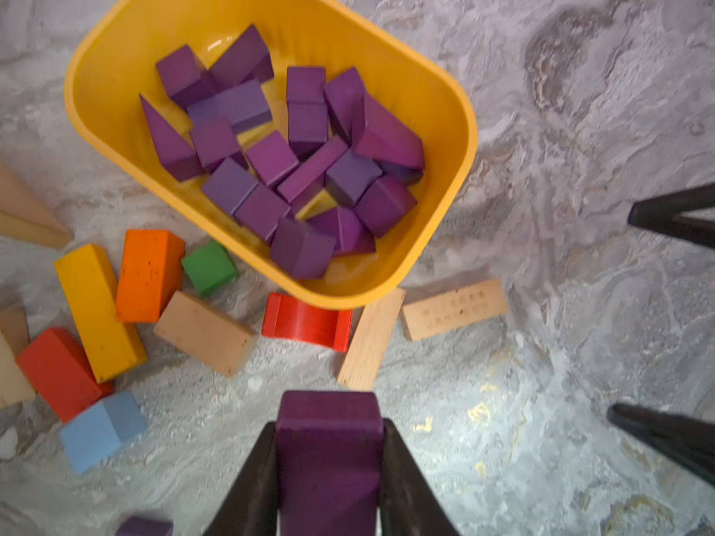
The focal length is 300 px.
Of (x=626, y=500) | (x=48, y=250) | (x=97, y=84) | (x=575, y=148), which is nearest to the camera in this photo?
(x=97, y=84)

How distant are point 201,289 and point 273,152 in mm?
105

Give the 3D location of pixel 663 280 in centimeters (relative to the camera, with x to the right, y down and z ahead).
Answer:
(24.2, 0.9, 26.5)

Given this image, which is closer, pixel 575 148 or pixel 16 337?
pixel 16 337

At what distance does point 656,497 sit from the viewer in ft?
0.78

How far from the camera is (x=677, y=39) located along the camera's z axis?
305 mm

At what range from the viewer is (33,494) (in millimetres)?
187

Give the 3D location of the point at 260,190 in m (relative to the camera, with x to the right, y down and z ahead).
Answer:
(-0.068, -0.051, 0.204)

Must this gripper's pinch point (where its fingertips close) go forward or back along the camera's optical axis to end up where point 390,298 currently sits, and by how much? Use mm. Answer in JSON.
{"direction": "forward", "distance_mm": 126}

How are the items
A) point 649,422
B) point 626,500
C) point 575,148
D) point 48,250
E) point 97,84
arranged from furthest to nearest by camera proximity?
1. point 575,148
2. point 626,500
3. point 48,250
4. point 97,84
5. point 649,422

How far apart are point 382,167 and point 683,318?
10.28 inches

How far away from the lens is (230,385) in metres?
0.21

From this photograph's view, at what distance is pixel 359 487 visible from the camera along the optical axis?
8.5 cm

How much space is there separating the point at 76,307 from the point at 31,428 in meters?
0.09

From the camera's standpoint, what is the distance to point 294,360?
0.22 meters

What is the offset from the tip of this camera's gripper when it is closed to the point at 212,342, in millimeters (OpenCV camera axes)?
(-86, -3, 93)

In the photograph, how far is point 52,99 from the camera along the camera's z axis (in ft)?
0.75

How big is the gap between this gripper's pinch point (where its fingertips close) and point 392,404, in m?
0.14

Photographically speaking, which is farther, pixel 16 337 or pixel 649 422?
pixel 16 337

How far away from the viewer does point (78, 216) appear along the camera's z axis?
218mm

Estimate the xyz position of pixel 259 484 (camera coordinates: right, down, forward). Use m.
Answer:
(-0.023, 0.046, 0.068)

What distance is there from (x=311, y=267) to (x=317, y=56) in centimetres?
16.0

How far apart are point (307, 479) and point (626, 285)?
0.29 metres

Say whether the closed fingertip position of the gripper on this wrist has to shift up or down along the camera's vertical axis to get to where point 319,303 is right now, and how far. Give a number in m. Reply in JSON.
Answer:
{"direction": "up", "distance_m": 0.031}

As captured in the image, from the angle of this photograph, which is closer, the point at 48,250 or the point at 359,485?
the point at 359,485

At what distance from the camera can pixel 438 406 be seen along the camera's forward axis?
0.23 meters

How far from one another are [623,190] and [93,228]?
1.427ft
